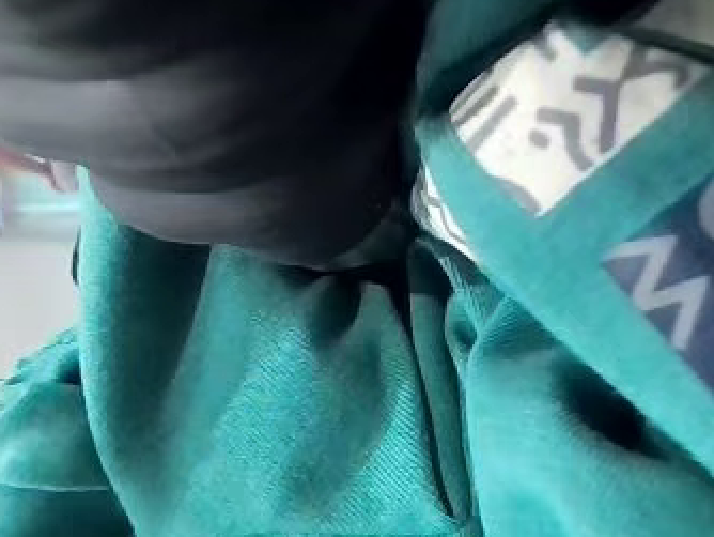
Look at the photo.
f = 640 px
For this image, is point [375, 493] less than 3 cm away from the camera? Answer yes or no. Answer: no
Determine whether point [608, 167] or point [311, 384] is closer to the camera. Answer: point [608, 167]
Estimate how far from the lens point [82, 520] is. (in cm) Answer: approximately 9 cm
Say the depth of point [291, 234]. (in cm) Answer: approximately 7 cm
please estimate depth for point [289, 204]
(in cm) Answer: approximately 7 cm
